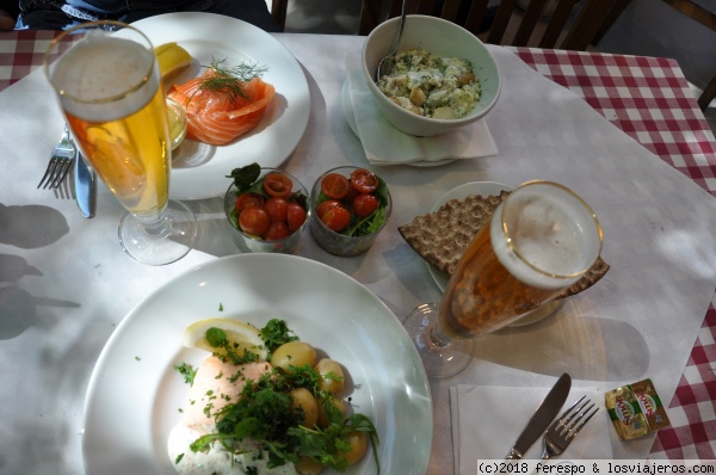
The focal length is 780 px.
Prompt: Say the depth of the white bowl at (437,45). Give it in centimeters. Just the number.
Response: 87.0

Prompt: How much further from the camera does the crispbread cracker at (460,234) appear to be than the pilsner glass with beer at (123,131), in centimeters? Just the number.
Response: 17.6

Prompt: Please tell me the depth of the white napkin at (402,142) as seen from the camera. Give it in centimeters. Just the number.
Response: 82.8

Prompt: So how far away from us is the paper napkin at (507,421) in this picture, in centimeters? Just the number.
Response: 70.4

